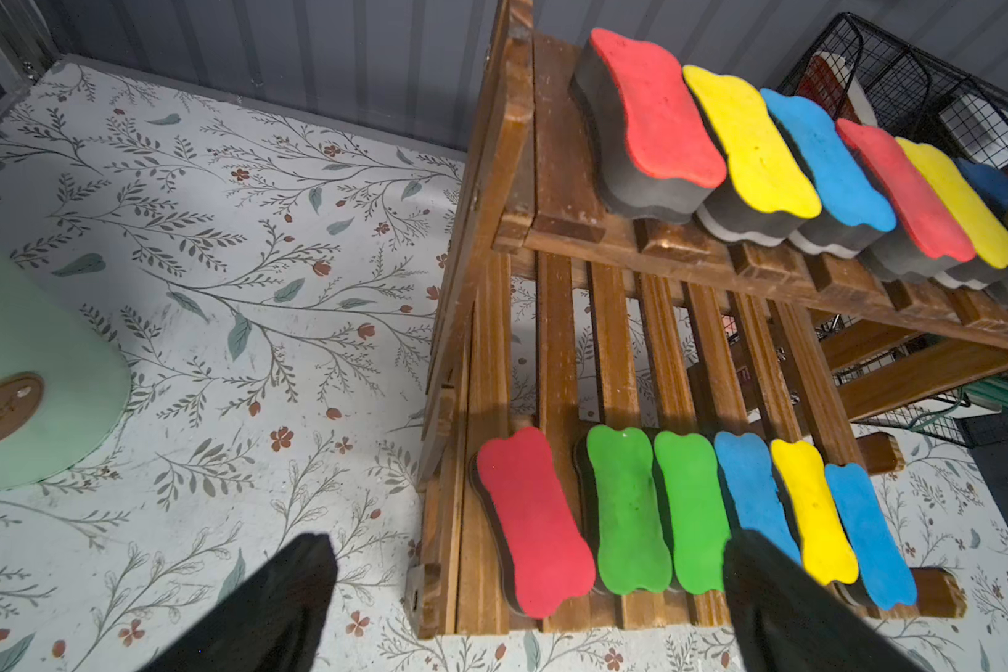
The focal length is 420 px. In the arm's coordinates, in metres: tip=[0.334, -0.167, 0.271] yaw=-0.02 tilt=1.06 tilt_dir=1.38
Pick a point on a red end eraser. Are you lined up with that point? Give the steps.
Red end eraser: pixel (931, 226)
Where the gripper would land if lowered straight down: (456, 574)
Gap right in the image: about 0.153 m
Gap up in the image: about 0.104 m
Image right, in the arm's axes = (cos(yaw), sin(yaw)) = (cos(-0.02), sin(-0.02)) = (1.000, -0.020)
Image up, in the arm's axes = (-sin(yaw), cos(yaw)) = (0.020, 1.000)
Move = gap right * image right + gap up * image up = 0.153 * (1.000, -0.020) + 0.104 * (0.020, 1.000) = (0.155, 0.101) m
Goal = tip + move = (0.334, -0.167) + (0.155, 0.101) = (0.489, -0.066) m
Length of the move = sqrt(0.155^2 + 0.101^2) = 0.185 m
Lined up (within 0.02 m)? 0.185 >= 0.02, so no
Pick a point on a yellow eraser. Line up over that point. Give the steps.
Yellow eraser: pixel (828, 557)
Where the gripper would land if lowered straight down: (456, 574)
Gap right in the image: about 0.194 m
Gap up in the image: about 0.009 m
Image right, in the arm's axes = (cos(yaw), sin(yaw)) = (cos(-0.02), sin(-0.02)) = (1.000, -0.020)
Image up, in the arm's axes = (-sin(yaw), cos(yaw)) = (0.020, 1.000)
Move = gap right * image right + gap up * image up = 0.194 * (1.000, -0.020) + 0.009 * (0.020, 1.000) = (0.194, 0.005) m
Goal = tip + move = (0.334, -0.167) + (0.194, 0.005) = (0.528, -0.162) m
Length of the move = sqrt(0.194^2 + 0.005^2) = 0.194 m
Already lined up (within 0.02 m)? 0.194 >= 0.02, so no
